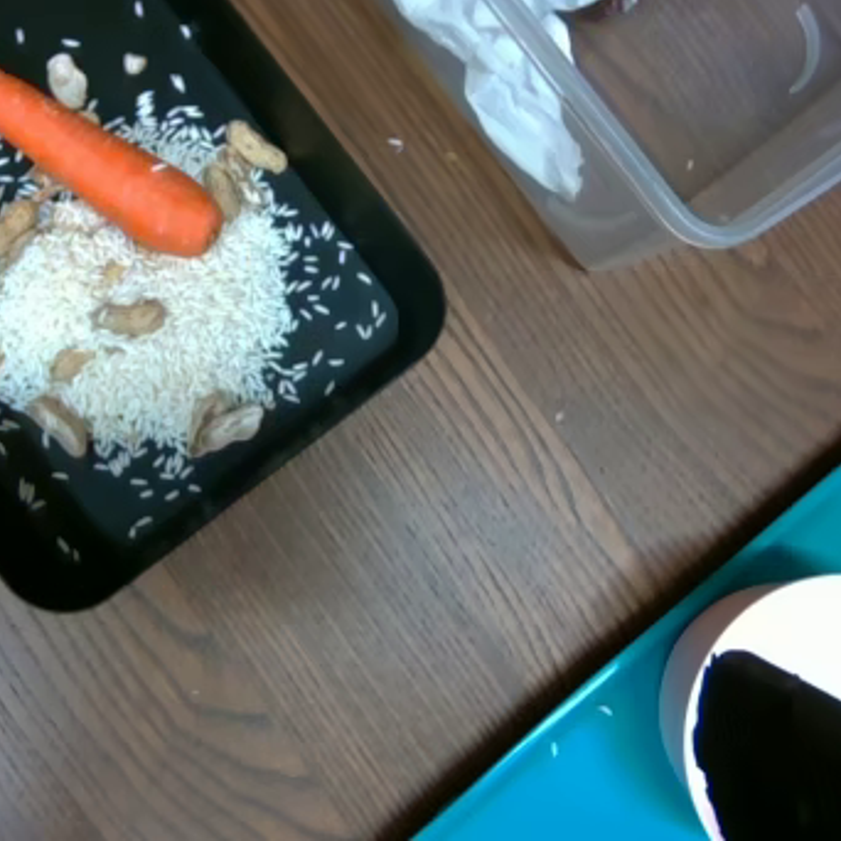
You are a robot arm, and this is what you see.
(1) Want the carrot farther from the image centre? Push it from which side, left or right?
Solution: Right
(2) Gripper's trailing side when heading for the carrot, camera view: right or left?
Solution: Right
